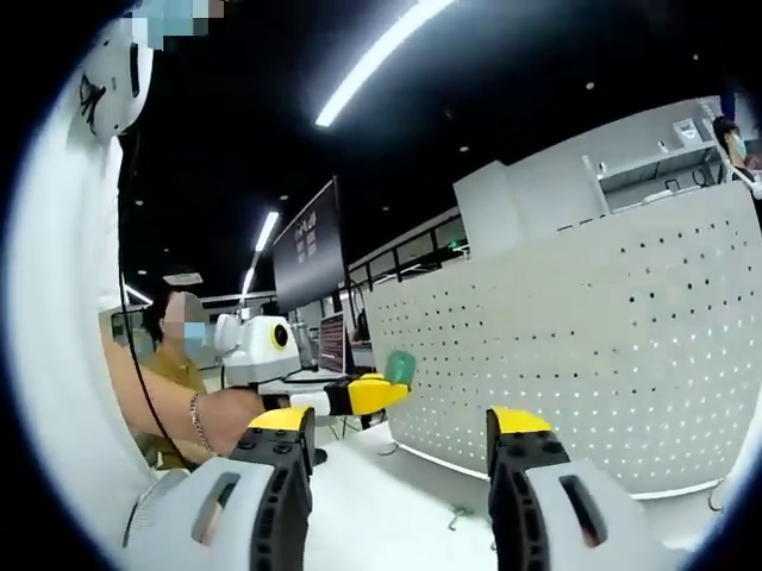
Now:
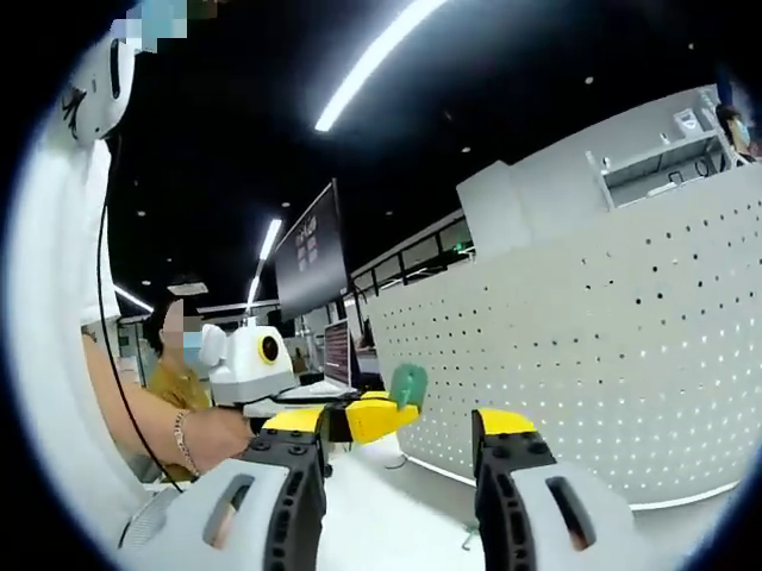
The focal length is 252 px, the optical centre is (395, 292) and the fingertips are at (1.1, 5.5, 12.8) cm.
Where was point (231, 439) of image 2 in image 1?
[245, 415]
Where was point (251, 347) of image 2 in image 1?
[265, 334]
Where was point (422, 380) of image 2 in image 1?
[412, 365]
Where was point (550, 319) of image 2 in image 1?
[545, 315]
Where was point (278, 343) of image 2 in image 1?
[287, 331]
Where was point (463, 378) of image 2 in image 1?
[452, 369]
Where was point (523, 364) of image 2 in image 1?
[513, 356]
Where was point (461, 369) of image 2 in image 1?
[450, 360]
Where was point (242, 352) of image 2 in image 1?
[256, 338]
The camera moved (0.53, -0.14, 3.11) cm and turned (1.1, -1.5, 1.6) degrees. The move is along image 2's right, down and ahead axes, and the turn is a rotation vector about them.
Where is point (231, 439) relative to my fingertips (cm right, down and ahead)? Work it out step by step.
Match in image 1: (245, 415)
Lens distortion: too large to triangulate
Depth ≈ 14.6 cm
Right of the camera ≈ -13.3 cm
Down from the camera ≈ 11.9 cm
From the fingertips = (right, down, depth) - fingertips = (-13.3, 11.9, 14.6) - (1.1, 5.5, 12.8) = (-14.4, 6.4, 1.8) cm
Is that point where the fingertips would close? no
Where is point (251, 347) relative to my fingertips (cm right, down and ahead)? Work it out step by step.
Match in image 1: (265, 334)
Lens distortion: too large to triangulate
Depth ≈ 18.2 cm
Right of the camera ≈ -12.0 cm
Down from the camera ≈ 4.6 cm
From the fingertips = (right, down, depth) - fingertips = (-12.0, 4.6, 18.2) - (1.1, 5.5, 12.8) = (-13.1, -0.9, 5.4) cm
Is that point where the fingertips would close? no
